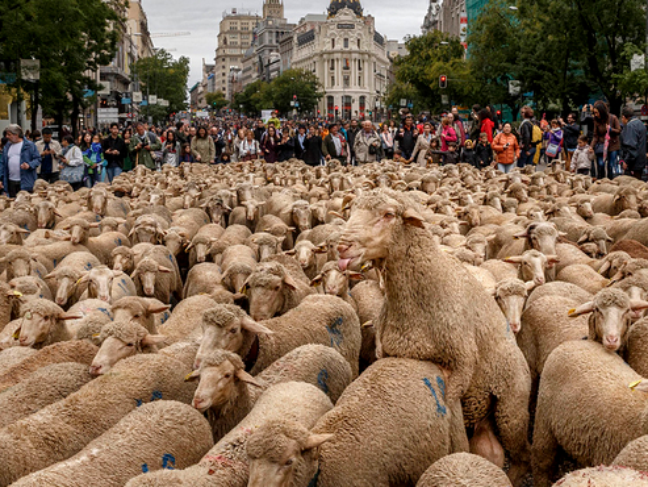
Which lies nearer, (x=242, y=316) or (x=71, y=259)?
(x=242, y=316)

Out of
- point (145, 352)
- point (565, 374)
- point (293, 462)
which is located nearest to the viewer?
point (293, 462)

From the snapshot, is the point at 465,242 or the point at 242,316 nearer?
the point at 242,316

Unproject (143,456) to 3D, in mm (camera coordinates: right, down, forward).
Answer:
(-865, 1022, 4144)

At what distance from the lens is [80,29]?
30.7 meters

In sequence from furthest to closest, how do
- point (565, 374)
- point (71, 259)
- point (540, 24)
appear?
point (540, 24) → point (71, 259) → point (565, 374)

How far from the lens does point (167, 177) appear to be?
18.2 m

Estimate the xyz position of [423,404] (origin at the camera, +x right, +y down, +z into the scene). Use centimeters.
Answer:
(47, 76, 400)

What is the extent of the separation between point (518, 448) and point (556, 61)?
33.1m

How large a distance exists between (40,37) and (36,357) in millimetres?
24914

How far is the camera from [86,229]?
32.9ft

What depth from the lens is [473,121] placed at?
2070 centimetres

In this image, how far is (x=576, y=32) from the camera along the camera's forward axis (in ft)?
106

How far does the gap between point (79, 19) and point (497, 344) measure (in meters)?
28.4

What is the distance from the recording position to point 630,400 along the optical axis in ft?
13.7

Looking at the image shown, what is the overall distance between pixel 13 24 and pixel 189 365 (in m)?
22.2

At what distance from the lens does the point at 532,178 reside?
15.0 meters

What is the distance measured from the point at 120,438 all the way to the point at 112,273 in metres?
3.60

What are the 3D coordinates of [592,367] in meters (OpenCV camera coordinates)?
(1.45, 0.67, 4.54)

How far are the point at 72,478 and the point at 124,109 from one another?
70.1 m

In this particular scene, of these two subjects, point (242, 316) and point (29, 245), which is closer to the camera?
point (242, 316)

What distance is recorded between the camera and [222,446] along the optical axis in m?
4.02

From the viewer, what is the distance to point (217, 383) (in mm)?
4596
